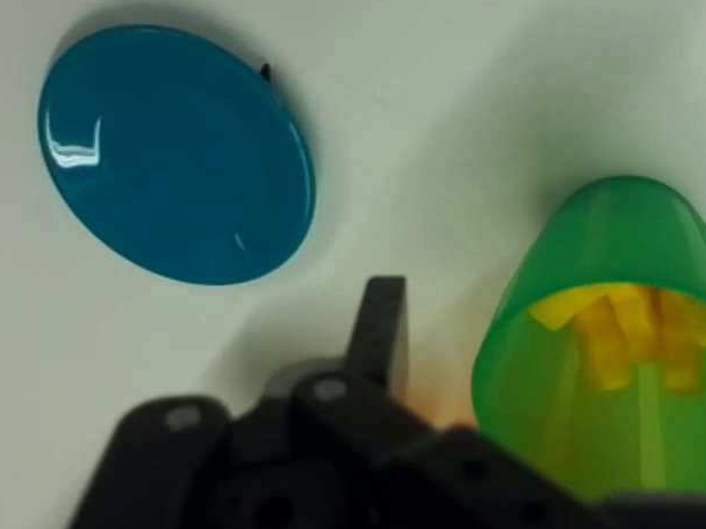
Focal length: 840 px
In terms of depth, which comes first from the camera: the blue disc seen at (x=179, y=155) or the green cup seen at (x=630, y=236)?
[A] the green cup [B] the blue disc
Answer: A
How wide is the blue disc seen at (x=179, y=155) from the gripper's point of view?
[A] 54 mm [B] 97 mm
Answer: B
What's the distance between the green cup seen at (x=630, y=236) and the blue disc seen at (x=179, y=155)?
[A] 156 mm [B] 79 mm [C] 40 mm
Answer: A
